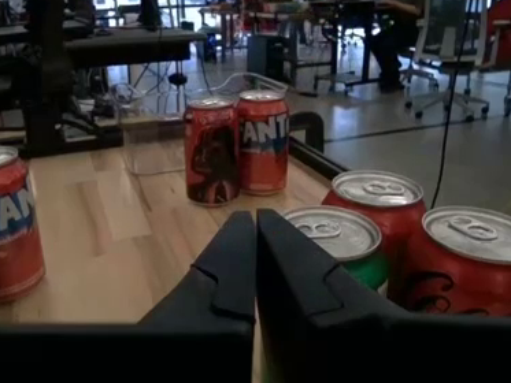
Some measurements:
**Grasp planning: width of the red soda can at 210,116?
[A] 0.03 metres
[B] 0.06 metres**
B

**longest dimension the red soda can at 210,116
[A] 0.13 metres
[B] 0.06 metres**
A

